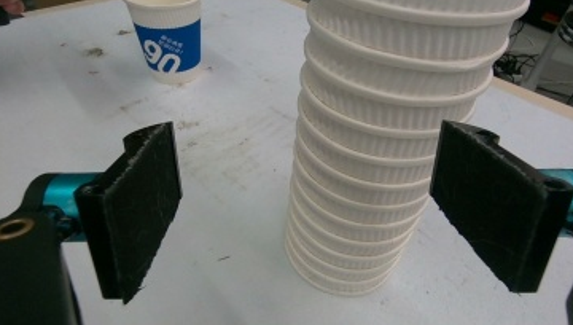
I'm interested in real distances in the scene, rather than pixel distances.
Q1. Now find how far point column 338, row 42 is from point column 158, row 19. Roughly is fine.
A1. 11 inches

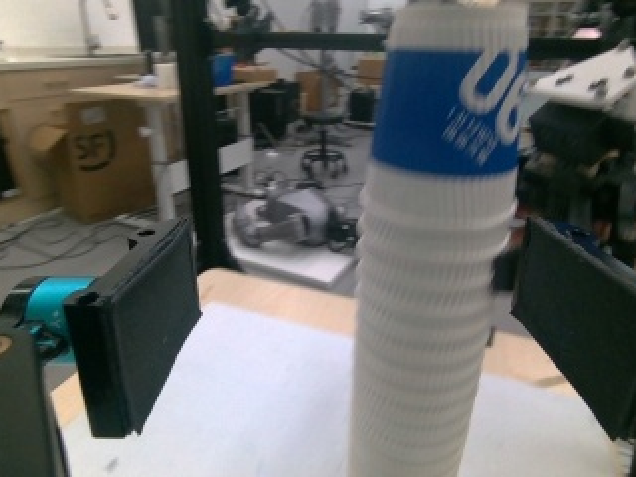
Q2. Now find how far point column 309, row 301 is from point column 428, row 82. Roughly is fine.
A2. 20 inches

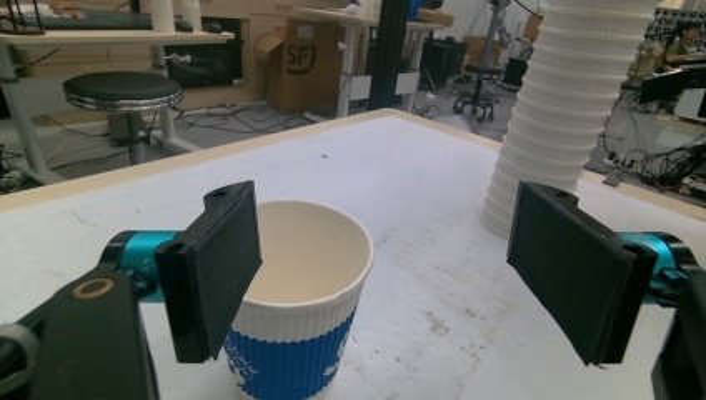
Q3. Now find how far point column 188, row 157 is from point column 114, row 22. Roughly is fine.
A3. 49 inches

